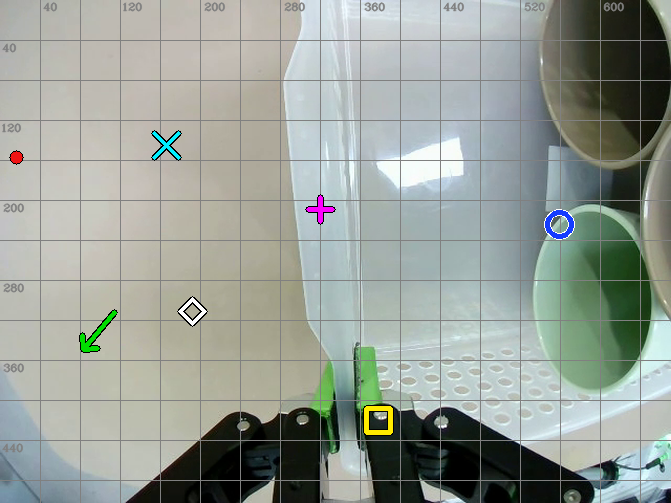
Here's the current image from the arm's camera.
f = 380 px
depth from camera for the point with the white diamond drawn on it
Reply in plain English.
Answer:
The camera is 24.4 centimetres from the point with the white diamond drawn on it.
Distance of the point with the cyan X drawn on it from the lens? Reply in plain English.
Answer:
It's roughly 20.4 centimetres from the lens.
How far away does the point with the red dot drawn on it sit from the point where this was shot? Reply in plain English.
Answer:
The camera is 21.2 centimetres from the point with the red dot drawn on it.
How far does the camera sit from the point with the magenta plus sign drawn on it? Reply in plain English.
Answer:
Roughly 10.2 centimetres from the viewpoint.
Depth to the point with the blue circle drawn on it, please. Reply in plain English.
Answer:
Roughly 15.5 centimetres from the viewpoint.
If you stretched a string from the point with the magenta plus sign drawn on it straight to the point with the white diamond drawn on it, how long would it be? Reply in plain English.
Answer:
They're about 17.6 centimetres apart.
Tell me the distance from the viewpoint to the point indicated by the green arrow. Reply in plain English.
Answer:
Close to 27.0 centimetres.
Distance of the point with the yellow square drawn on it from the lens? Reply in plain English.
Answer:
9.8 centimetres.
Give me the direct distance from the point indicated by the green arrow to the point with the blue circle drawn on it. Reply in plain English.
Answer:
Best guess: 35.3 centimetres.
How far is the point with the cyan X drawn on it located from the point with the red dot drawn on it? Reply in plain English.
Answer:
My estimate is 14.8 centimetres.
